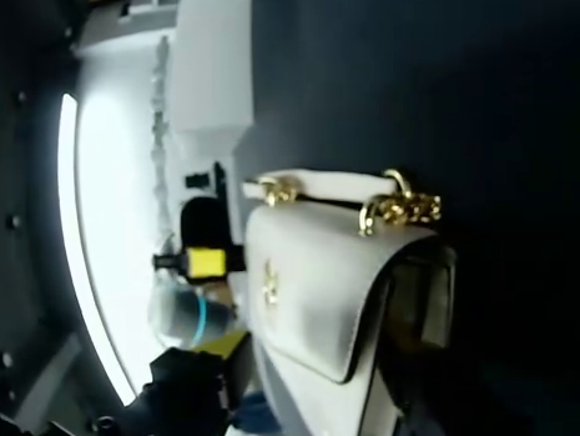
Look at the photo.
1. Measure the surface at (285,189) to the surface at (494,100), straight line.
16.8 centimetres.
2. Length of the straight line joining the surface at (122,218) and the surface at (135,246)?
31.1 centimetres.
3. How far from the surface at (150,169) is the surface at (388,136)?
258.7 centimetres.
